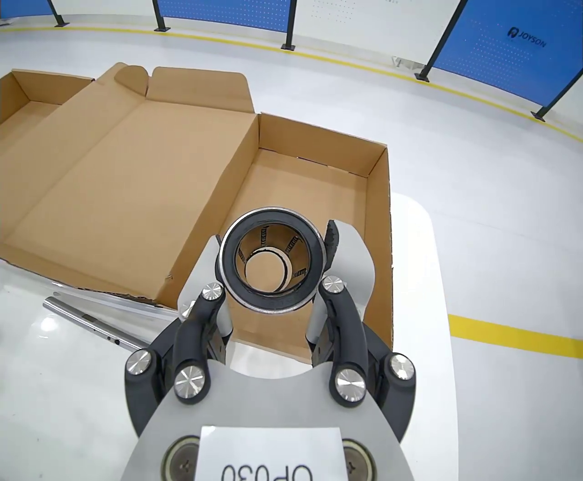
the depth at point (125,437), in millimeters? 191
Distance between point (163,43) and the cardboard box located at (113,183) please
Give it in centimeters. 258.4
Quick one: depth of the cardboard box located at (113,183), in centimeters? 27.0
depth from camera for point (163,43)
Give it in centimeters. 199.9
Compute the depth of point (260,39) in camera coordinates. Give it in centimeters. 212.6
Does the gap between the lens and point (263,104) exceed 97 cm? yep
